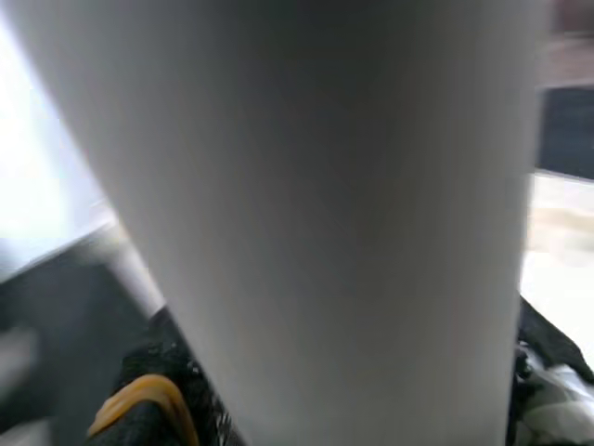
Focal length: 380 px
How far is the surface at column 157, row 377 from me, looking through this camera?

approx. 2.4 in

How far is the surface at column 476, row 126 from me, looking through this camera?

approx. 1.7 in

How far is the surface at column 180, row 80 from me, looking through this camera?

approx. 1.6 in

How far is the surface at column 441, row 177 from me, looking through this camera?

approx. 1.7 in

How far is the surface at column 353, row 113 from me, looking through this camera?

approx. 1.6 in

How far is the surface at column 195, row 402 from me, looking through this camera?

approx. 2.5 in

